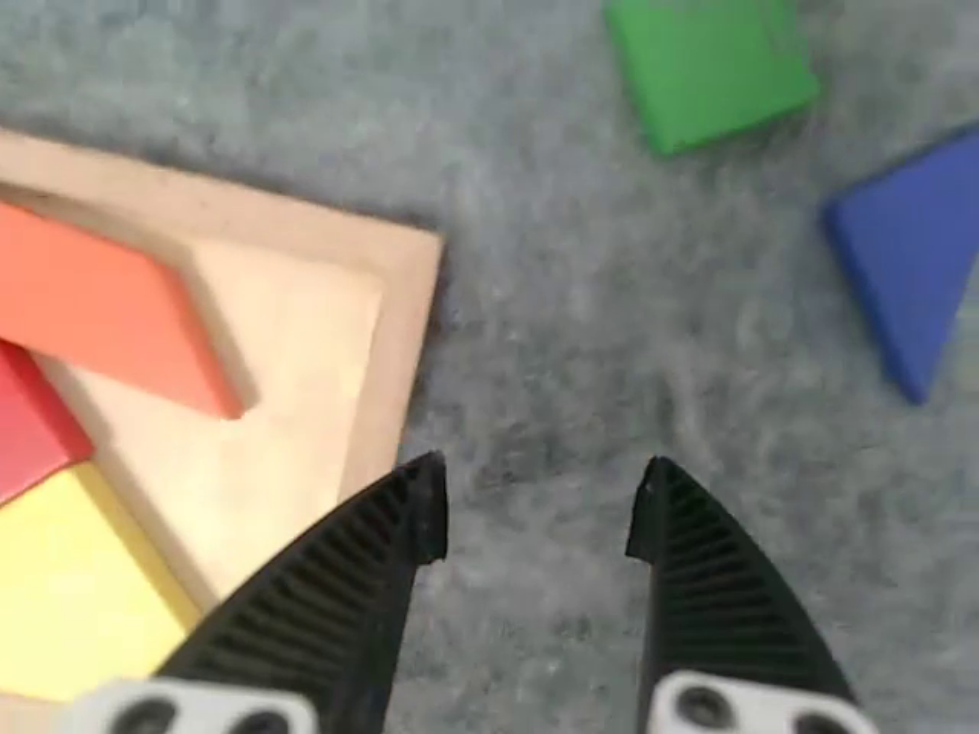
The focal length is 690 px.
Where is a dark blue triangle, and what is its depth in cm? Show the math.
Position in the image: (915, 251)
Edges: (900, 162), (900, 390)
Apparent size = 390 - 162 = 228 px
True size ≈ 5.0 cm
Distance = focal length × true size / apparent size = 690 × 5.0 / 228 = 15.1 cm
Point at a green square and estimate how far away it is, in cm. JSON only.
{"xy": [712, 64], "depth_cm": 14.4}
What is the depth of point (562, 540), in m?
0.155
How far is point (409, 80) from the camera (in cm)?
14.6
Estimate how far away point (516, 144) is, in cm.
14.9
